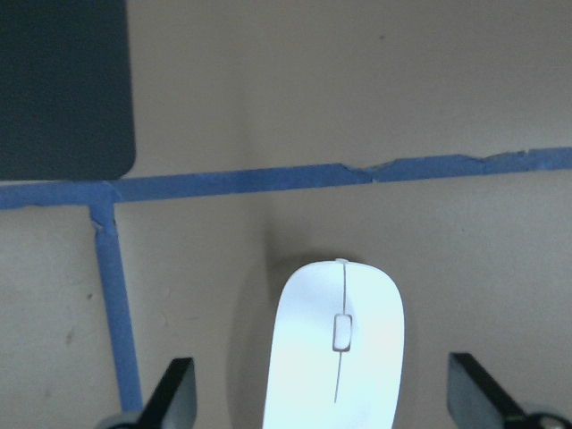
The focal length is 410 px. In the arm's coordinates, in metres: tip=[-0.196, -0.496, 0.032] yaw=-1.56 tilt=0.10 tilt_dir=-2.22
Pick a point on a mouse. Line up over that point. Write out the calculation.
Mouse: pixel (338, 339)
Spot straight below the gripper: (315, 352)
Gap right in the picture ≈ 0.010 m
Gap up in the picture ≈ 0.005 m
Picture right, in the arm's axes = (cos(yaw), sin(yaw)) = (cos(-1.56), sin(-1.56)) = (0.011, -1.000)
Picture up, in the arm's axes = (-sin(yaw), cos(yaw)) = (1.000, 0.011)
Move = gap right * picture right + gap up * picture up = 0.010 * (0.011, -1.000) + 0.005 * (1.000, 0.011) = (0.005, -0.010) m
Target = tip + move = (-0.196, -0.496) + (0.005, -0.010) = (-0.191, -0.506) m
Length of the move = sqrt(0.005^2 + (-0.010)^2) = 0.011 m
Already lined up (within 0.02 m)? 0.011 < 0.02, so yes
